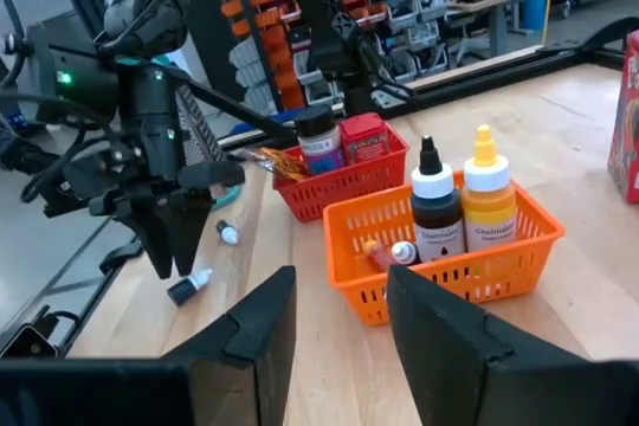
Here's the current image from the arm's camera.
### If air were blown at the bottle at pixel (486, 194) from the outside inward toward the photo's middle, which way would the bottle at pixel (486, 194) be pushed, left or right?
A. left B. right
A

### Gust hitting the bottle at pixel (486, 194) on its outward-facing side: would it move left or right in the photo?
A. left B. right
A

